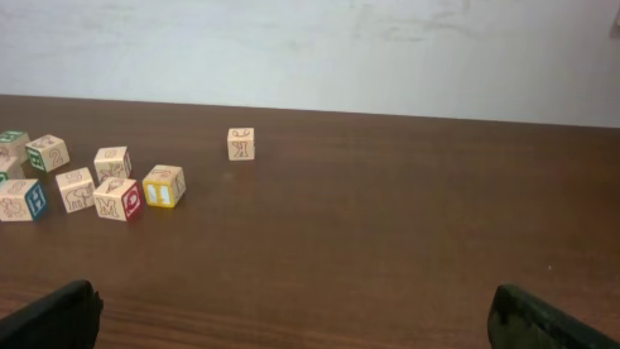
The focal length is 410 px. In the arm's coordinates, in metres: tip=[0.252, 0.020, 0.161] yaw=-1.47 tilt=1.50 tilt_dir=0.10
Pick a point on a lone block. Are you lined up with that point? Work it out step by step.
Lone block: at (241, 142)
Going straight down, the gripper lands: below the picture
Gap right in the picture ≈ -0.063 m
Gap up in the picture ≈ 0.364 m
Picture right, in the arm's axes = (cos(yaw), sin(yaw)) = (cos(-1.47), sin(-1.47)) = (0.101, -0.995)
Picture up, in the arm's axes = (-sin(yaw), cos(yaw)) = (0.995, 0.101)
Move = gap right × picture right + gap up × picture up = -0.063 × (0.101, -0.995) + 0.364 × (0.995, 0.101) = (0.356, 0.099) m
Target = tip + move = (0.252, 0.020) + (0.356, 0.099) = (0.608, 0.119) m
Distance to move = √(0.356² + 0.099²) = 0.370 m
Lined up (within 0.02 m)? 0.370 ≥ 0.02, so no
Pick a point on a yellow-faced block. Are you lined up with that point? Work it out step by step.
Yellow-faced block: at (163, 185)
Going straight down, the gripper lands: below the picture
Gap right in the picture ≈ -0.129 m
Gap up in the picture ≈ 0.270 m
Picture right, in the arm's axes = (cos(yaw), sin(yaw)) = (cos(-1.47), sin(-1.47)) = (0.101, -0.995)
Picture up, in the arm's axes = (-sin(yaw), cos(yaw)) = (0.995, 0.101)
Move = gap right × picture right + gap up × picture up = -0.129 × (0.101, -0.995) + 0.270 × (0.995, 0.101) = (0.256, 0.156) m
Target = tip + move = (0.252, 0.020) + (0.256, 0.156) = (0.508, 0.176) m
Distance to move = √(0.256² + 0.156²) = 0.300 m
Lined up (within 0.02 m)? 0.300 ≥ 0.02, so no
